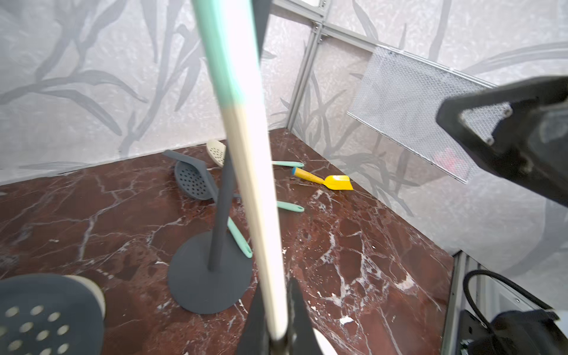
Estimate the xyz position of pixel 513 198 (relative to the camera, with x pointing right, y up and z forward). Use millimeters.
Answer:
(576, -51, 496)

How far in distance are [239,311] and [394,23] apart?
76.9 cm

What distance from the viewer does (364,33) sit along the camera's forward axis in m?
0.627

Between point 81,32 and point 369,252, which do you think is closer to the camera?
point 81,32

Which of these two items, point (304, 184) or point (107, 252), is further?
point (304, 184)

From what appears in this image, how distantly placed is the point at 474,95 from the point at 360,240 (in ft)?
1.444

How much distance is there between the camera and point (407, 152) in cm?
63.1

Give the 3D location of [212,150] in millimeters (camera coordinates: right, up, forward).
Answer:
(-190, 65, 540)

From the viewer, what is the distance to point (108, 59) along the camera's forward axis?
39.0cm

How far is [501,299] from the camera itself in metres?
0.500

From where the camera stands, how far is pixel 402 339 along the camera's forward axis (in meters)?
0.362

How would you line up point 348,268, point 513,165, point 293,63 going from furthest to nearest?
point 293,63, point 348,268, point 513,165

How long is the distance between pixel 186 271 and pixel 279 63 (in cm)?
64.9

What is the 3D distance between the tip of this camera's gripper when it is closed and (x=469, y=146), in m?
0.156

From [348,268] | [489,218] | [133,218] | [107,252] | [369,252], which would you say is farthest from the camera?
[489,218]

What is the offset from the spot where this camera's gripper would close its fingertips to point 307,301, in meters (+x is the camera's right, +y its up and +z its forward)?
(0.045, -0.163, 0.267)

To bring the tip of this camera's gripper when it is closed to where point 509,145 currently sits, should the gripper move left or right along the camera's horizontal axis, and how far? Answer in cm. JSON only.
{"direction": "right", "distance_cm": 16.2}

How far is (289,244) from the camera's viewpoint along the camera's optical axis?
43.9cm

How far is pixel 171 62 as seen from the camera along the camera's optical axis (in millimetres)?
467

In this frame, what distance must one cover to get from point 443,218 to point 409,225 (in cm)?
10.4

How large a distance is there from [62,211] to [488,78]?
931 mm

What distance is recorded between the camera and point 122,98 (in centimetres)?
43.9

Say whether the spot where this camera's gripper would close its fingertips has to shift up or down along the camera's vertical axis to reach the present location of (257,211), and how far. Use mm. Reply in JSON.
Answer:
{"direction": "up", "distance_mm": 43}

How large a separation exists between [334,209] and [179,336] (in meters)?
0.429

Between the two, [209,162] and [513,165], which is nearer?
[513,165]

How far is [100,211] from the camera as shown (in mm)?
370

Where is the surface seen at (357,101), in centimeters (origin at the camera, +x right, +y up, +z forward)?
(22.7, 21.4, 60.8)
